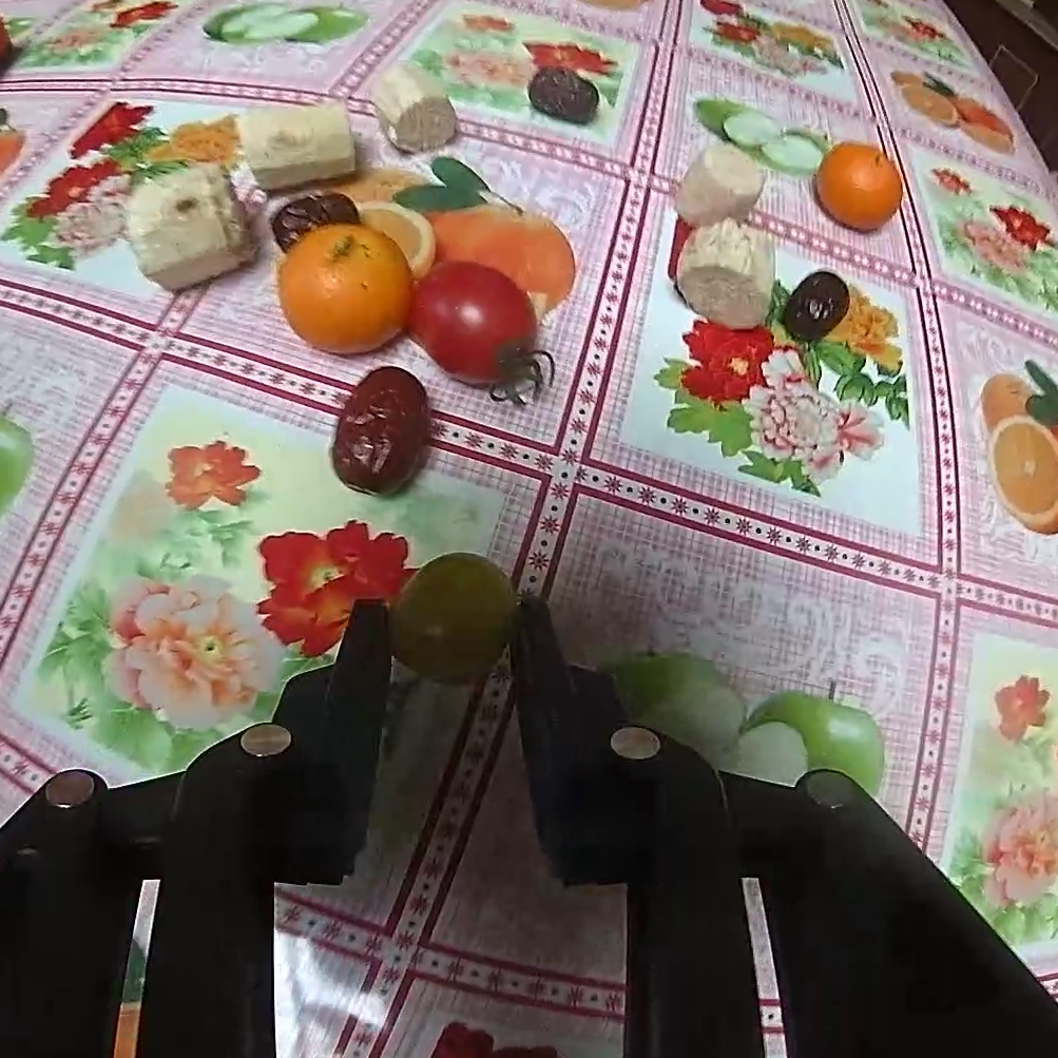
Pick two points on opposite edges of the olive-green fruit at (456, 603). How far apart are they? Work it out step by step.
Actual size ≈ 2.5 cm
Opposite edges: (427, 678), (476, 556)
Size in the image = √((476 − 427)² + (678 − 556)²) = 131 px
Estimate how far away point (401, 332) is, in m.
0.18
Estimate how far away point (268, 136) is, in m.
0.18
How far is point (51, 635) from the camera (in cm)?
13.7
